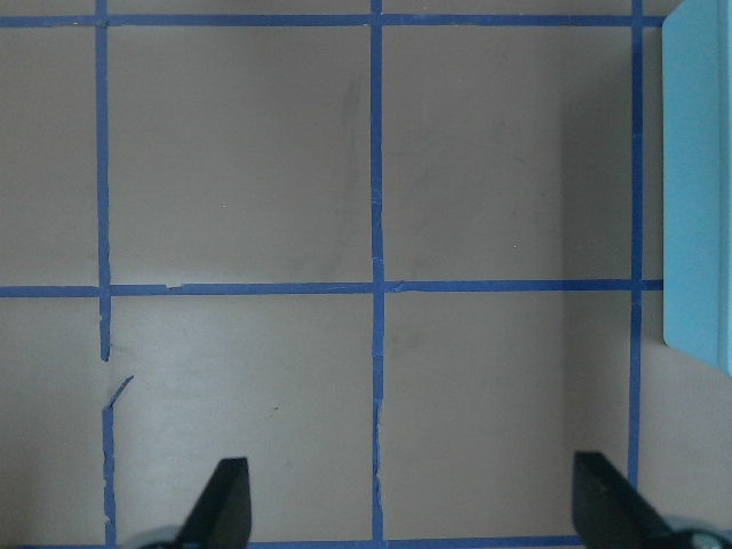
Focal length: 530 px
<question>The point at x=161, y=18 — depth? Answer in a sentence.</question>
<answer>The camera is 47 centimeters from the point at x=161, y=18.</answer>
<question>Find the depth of the point at x=334, y=500. Tell me briefly.</question>
<answer>Looks like 49 centimeters.</answer>
<question>How far do you reckon the point at x=88, y=31 is from the point at x=461, y=363? Answer in a sentence.</question>
<answer>I get 45 centimeters.</answer>
<question>What's the camera's distance to the point at x=88, y=31? Answer in a sentence.</question>
<answer>I'd say 47 centimeters.</answer>
<question>Tell me how far into the scene the point at x=365, y=55 sits, measured from the camera. Tell me briefly.</question>
<answer>About 47 centimeters.</answer>
